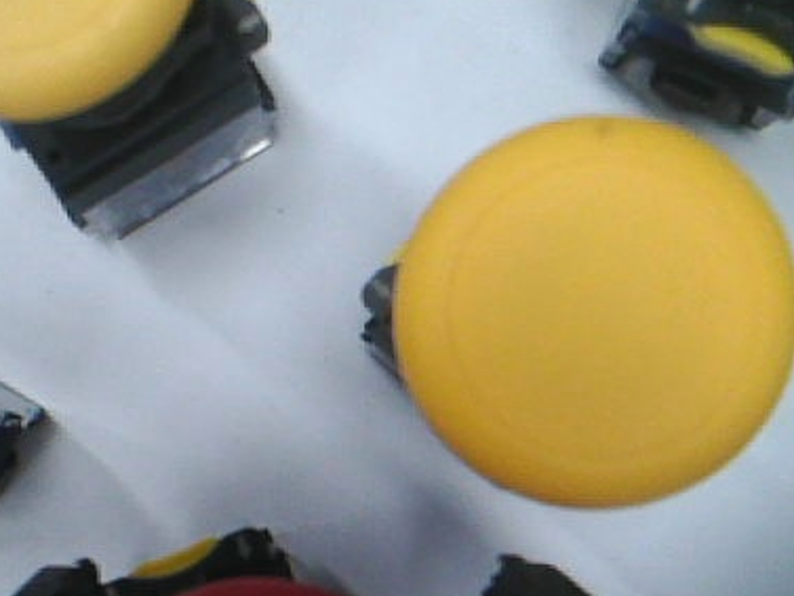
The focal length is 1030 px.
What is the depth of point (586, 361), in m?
0.098
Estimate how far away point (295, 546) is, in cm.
17.5
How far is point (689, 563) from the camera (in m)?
0.170
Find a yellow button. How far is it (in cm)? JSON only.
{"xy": [597, 306], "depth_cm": 9.8}
